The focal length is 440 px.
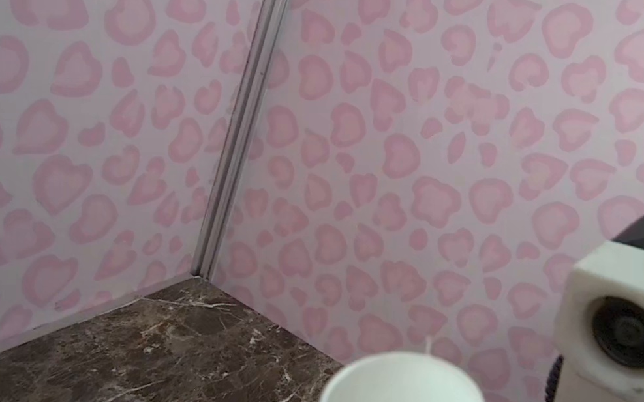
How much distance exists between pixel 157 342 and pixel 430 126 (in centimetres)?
52.4

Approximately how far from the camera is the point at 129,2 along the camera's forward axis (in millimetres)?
607

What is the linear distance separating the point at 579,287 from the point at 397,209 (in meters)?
0.662

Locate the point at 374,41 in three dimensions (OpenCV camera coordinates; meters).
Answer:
(0.096, -0.249, 0.751)

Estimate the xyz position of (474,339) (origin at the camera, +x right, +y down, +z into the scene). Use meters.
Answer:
(0.271, 0.230, 0.724)

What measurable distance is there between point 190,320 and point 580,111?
2.264ft

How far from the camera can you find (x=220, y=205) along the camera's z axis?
885 mm

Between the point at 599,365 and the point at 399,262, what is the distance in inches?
26.49

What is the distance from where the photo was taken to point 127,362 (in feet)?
2.069

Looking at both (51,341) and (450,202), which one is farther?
(450,202)

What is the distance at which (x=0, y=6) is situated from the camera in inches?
19.63

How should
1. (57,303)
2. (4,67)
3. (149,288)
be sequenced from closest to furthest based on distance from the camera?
(4,67), (57,303), (149,288)

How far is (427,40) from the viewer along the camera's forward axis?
2.340ft

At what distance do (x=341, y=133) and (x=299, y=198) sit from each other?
14.2 centimetres

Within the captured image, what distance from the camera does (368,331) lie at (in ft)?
2.658

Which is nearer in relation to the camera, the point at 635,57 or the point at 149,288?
the point at 635,57

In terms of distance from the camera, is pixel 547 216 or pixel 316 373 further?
pixel 316 373

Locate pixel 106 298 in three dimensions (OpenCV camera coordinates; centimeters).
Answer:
(-32.8, 14.7, 75.4)

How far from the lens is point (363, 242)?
0.798 metres

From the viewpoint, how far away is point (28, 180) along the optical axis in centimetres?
58.5

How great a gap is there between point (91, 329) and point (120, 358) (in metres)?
0.069

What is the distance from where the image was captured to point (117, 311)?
2.368 ft

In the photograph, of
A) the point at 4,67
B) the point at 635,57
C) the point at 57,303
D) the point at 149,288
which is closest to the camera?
the point at 4,67
